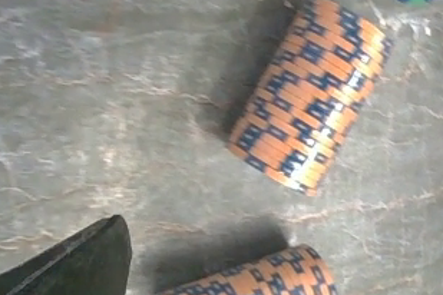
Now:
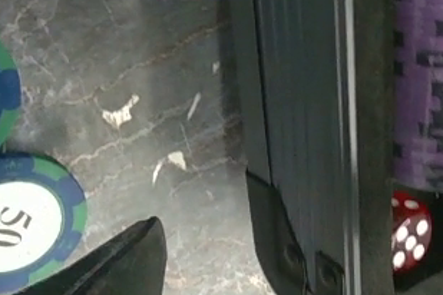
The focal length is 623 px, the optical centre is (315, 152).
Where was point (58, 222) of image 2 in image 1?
out of view
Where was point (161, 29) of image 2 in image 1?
out of view
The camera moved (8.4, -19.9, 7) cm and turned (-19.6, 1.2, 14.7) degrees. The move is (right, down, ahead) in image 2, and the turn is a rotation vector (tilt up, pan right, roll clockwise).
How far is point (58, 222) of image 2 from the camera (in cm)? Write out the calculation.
Same point in image 1: out of view, so can't triangulate
Depth ≈ 16.6 cm
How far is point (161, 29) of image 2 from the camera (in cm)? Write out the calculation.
Same point in image 1: out of view, so can't triangulate
Depth ≈ 16.6 cm
